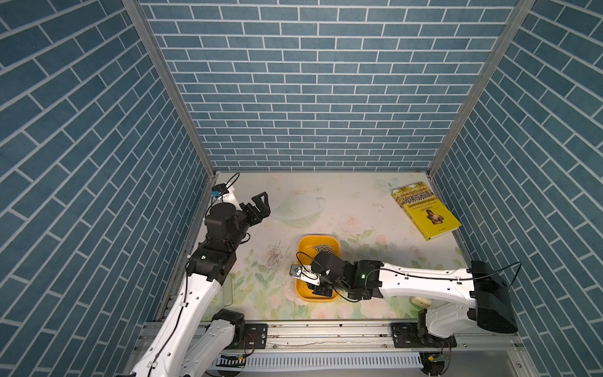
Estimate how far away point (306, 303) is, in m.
0.816
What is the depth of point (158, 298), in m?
0.846
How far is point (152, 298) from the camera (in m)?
0.814
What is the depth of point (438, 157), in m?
1.181
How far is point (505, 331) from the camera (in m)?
0.444
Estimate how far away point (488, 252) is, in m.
0.878
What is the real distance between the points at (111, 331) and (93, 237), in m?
0.279
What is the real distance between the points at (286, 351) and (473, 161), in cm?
100.0
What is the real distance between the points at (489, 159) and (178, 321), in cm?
107.6
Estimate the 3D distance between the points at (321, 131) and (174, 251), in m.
0.814
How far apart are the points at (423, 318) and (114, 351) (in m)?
0.885
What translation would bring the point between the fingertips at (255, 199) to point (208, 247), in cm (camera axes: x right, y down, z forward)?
-6.5, 10.4, -18.9
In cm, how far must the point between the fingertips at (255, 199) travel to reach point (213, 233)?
22.9
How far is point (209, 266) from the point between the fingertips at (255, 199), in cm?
27.8
